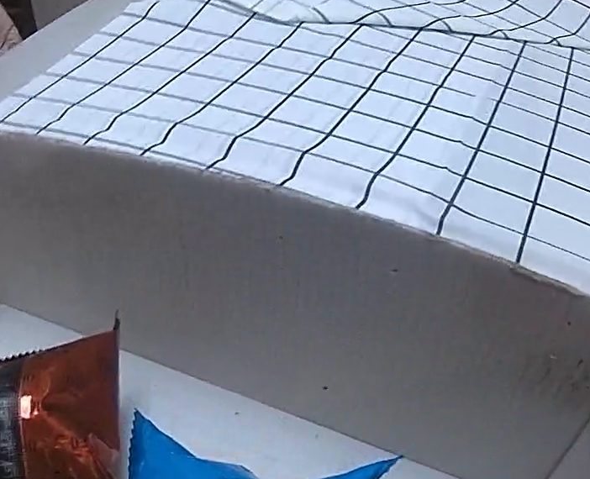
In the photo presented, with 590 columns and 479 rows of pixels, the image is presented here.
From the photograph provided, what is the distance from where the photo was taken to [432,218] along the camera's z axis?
352 mm

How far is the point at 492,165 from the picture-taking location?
1.314 feet

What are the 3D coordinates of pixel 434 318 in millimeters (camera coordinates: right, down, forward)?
(43, 23, 190)

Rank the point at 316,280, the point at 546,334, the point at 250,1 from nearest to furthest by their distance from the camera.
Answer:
1. the point at 546,334
2. the point at 316,280
3. the point at 250,1

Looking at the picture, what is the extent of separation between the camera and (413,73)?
493mm

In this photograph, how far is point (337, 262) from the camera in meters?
0.20

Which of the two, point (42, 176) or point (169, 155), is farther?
point (169, 155)

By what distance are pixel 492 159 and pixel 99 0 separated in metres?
0.46

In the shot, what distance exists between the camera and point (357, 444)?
0.799 feet

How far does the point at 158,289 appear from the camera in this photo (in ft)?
0.78

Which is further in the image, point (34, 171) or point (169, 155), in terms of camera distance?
point (169, 155)

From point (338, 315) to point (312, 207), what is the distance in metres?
0.04

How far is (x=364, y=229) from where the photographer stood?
0.606 ft

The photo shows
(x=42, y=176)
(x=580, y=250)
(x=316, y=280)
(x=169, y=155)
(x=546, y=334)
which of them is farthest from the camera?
(x=169, y=155)

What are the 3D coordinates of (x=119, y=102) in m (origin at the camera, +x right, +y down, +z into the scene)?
(-0.127, -0.106, 0.452)

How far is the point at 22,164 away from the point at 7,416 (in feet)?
0.32

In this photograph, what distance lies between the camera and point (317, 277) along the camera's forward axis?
7.94 inches

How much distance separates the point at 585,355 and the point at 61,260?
203mm

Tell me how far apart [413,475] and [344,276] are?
94 mm

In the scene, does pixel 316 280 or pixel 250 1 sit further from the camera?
pixel 250 1

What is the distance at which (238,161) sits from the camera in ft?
1.27

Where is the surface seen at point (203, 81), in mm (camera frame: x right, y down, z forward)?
(-68, -124, 474)

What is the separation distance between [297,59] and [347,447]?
0.35 m
